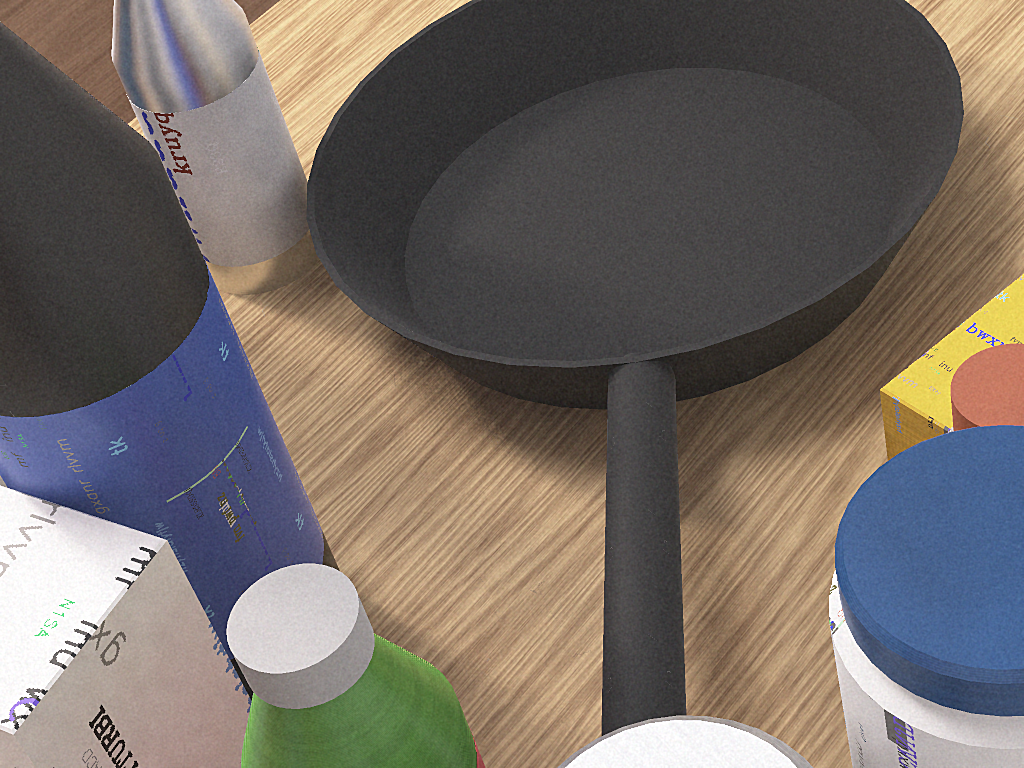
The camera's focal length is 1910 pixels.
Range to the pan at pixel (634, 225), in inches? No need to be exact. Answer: 28
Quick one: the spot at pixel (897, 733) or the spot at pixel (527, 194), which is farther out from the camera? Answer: spot at pixel (527, 194)
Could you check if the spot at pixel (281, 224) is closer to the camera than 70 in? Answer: yes
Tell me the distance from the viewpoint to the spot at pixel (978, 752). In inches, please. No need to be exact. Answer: 15
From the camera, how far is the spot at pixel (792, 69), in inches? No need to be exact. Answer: 30
